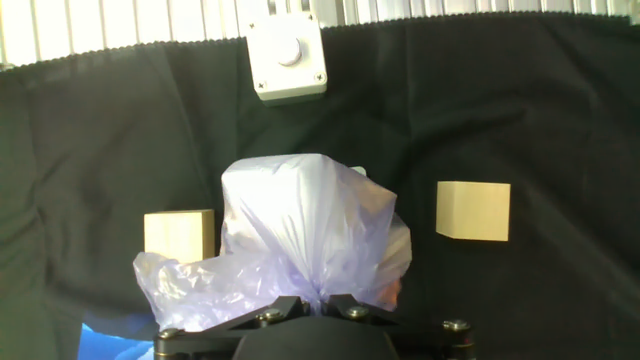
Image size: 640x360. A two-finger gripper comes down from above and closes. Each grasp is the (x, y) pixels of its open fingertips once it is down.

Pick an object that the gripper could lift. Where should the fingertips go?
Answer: [[460, 174], [469, 243]]

